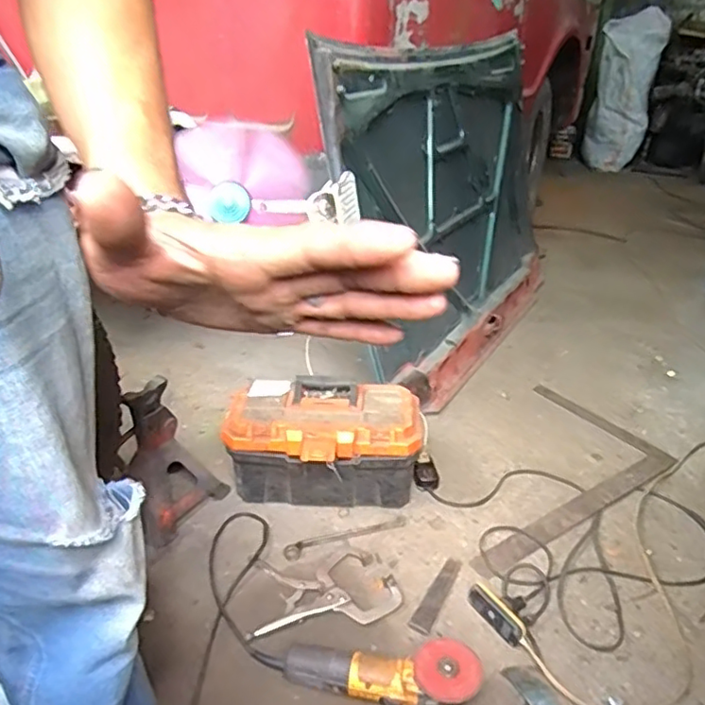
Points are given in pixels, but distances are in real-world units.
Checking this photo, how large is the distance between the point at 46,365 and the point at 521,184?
213.0 centimetres

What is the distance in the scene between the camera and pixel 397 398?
4.184 ft

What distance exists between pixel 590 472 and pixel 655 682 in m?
0.506

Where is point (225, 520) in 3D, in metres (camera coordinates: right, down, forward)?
(-0.260, 0.344, 1.244)

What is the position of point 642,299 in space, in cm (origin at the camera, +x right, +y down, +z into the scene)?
(106.9, -19.7, 224.3)

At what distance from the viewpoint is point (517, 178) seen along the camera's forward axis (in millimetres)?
2227

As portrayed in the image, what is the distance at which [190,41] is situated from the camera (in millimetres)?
1463

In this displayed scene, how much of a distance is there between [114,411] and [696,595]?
3.554 feet

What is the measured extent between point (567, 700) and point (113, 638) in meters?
0.706

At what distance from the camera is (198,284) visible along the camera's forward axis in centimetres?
28.9

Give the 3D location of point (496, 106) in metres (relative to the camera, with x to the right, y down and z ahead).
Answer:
(0.479, -0.819, 2.020)

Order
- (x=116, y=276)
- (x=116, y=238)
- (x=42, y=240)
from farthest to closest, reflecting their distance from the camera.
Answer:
(x=42, y=240) → (x=116, y=276) → (x=116, y=238)

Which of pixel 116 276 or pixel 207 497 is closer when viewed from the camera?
pixel 116 276

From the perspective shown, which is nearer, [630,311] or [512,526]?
[512,526]

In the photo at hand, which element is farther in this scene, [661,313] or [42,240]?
[661,313]

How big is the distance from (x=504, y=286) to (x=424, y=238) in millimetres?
544

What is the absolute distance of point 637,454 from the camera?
4.719 ft

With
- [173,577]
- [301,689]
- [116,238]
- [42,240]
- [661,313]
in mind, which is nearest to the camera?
[116,238]

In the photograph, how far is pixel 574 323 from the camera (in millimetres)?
2103

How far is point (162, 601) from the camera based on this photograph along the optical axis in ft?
3.519

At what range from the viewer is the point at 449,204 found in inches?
69.86

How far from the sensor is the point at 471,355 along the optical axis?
5.968ft

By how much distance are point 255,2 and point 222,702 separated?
57.57 inches
